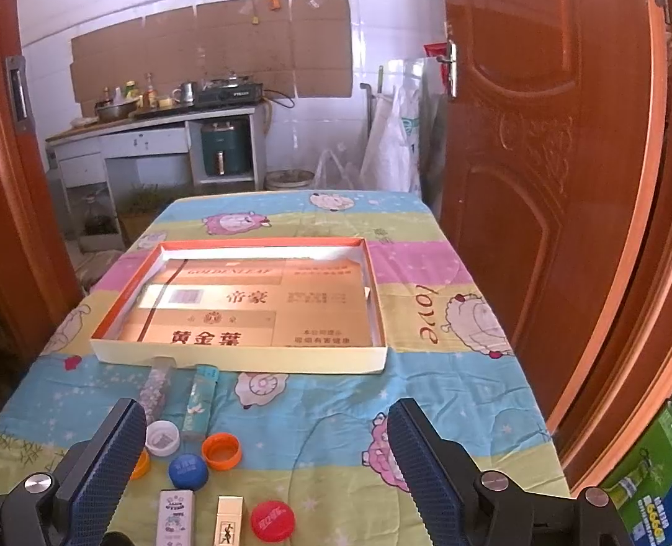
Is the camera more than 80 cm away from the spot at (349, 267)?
No.
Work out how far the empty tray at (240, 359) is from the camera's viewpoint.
33.9 cm.
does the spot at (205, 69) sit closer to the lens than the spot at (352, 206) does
No.
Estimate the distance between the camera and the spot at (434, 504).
7.9 cm.
